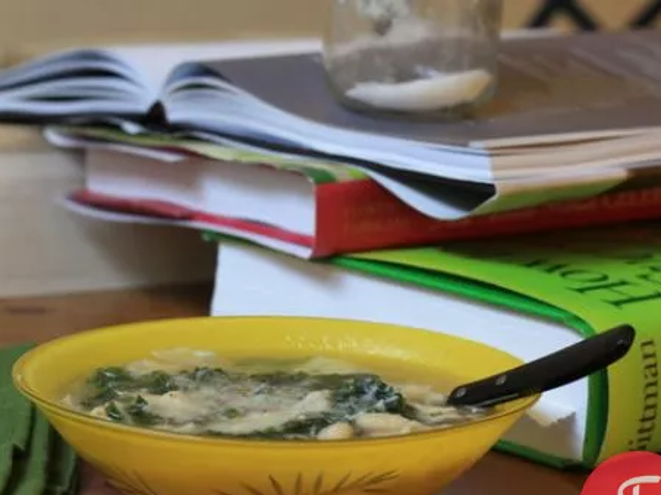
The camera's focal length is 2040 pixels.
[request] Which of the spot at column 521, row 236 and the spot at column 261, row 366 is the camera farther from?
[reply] spot at column 521, row 236
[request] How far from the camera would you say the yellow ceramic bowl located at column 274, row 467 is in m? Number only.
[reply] 0.605
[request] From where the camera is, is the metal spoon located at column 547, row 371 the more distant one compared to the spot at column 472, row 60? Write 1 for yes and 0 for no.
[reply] 0
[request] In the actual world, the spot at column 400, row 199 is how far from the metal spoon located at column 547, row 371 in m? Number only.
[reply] 0.170
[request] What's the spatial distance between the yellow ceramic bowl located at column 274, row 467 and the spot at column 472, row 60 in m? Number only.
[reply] 0.324
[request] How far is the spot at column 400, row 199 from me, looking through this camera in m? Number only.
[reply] 0.795
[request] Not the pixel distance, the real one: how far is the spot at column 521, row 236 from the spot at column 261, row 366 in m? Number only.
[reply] 0.161
